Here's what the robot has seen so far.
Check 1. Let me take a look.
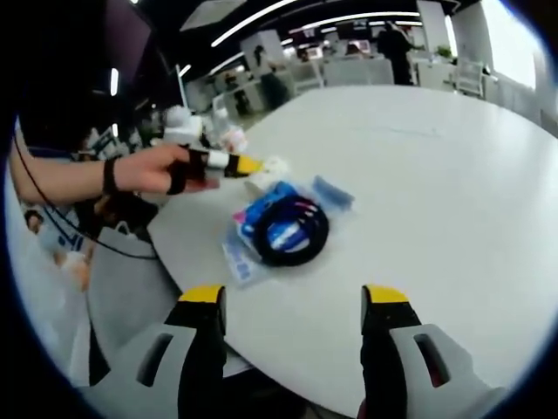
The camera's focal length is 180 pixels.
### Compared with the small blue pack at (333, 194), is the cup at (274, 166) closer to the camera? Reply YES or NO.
NO.

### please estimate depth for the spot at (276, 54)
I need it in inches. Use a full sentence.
The image puts the spot at (276, 54) at a depth of 108.8 inches.

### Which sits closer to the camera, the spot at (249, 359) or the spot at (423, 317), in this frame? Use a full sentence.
Out of the spot at (249, 359) and the spot at (423, 317), closest to the camera is the spot at (423, 317).

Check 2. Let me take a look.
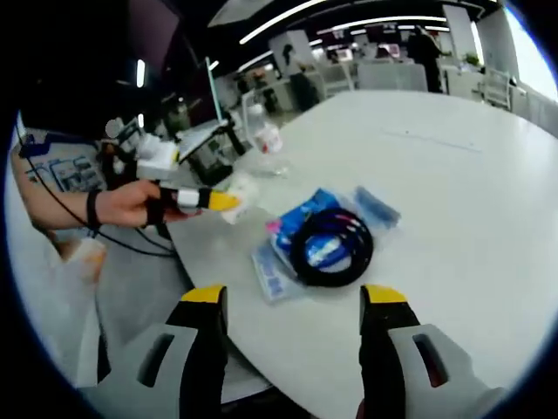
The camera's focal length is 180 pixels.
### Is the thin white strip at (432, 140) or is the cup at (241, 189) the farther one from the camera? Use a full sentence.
Measured from the camera, the farther of the thin white strip at (432, 140) and the cup at (241, 189) is the thin white strip.

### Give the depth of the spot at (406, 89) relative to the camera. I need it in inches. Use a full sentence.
In this image, the depth of the spot at (406, 89) is roughly 28.6 inches.

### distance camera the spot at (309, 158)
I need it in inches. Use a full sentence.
The estimated depth of the spot at (309, 158) from the camera is 18.2 inches.

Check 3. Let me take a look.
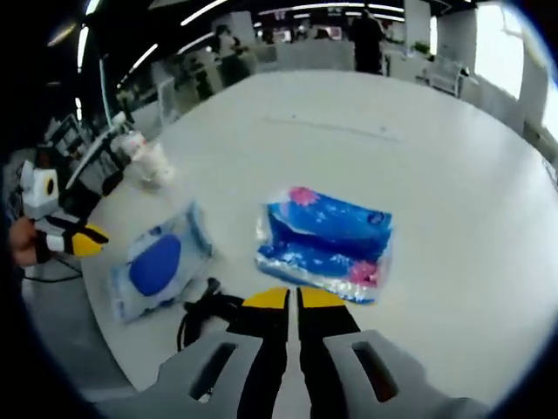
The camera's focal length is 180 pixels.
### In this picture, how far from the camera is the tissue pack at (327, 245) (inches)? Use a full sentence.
The image puts the tissue pack at (327, 245) at a depth of 6.8 inches.

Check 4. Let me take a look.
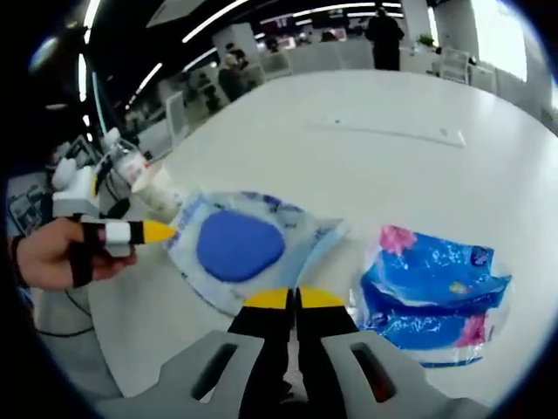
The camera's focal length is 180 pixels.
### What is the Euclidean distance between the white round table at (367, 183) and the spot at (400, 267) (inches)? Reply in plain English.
Straight-line distance, the white round table at (367, 183) to the spot at (400, 267): 4.0 inches.

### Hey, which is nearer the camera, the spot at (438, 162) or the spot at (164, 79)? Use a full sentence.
Of the spot at (164, 79) and the spot at (438, 162), the one nearer the lens is the spot at (438, 162).

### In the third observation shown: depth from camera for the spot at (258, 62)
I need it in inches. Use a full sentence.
Seen from the camera, the spot at (258, 62) lies at a depth of 85.4 inches.

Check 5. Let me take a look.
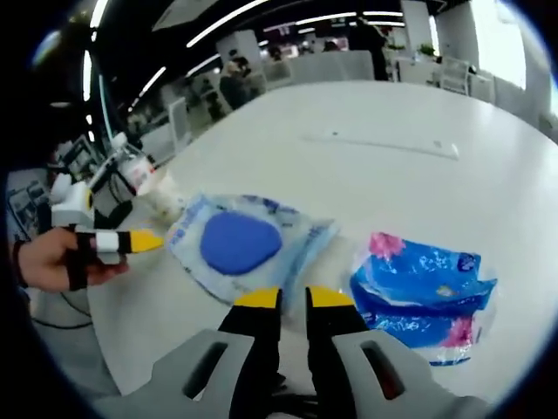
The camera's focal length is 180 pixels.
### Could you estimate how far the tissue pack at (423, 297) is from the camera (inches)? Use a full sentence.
The estimated depth of the tissue pack at (423, 297) from the camera is 3.6 inches.

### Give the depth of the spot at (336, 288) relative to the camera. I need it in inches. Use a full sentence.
In this image, the depth of the spot at (336, 288) is roughly 5.6 inches.

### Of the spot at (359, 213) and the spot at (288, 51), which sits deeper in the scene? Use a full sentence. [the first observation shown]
Comparing how far the spot at (359, 213) and the spot at (288, 51) are from the camera, the farther is the spot at (288, 51).

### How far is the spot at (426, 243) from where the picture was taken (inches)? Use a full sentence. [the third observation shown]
The z-distance from the camera to the spot at (426, 243) is 6.5 inches.

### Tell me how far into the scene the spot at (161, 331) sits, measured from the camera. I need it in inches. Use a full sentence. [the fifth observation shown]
The spot at (161, 331) sits 5.4 inches from the camera.

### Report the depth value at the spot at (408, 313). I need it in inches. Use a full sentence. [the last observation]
From the lens, the spot at (408, 313) is about 3.8 inches away.

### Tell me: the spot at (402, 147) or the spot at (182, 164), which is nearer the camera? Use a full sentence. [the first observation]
Between the spot at (402, 147) and the spot at (182, 164), the one closer to the camera is the spot at (182, 164).

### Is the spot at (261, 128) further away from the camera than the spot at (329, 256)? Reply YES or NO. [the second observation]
YES.

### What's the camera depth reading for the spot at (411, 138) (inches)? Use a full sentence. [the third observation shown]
The z-distance from the camera to the spot at (411, 138) is 11.3 inches.

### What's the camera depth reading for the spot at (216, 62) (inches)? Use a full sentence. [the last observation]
The estimated depth of the spot at (216, 62) from the camera is 120.4 inches.

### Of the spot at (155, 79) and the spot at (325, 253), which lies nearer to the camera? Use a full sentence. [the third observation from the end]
Looking at the spot at (155, 79) and the spot at (325, 253), what sits nearer the lens is the spot at (325, 253).

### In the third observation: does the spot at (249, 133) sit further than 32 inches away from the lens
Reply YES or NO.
NO.

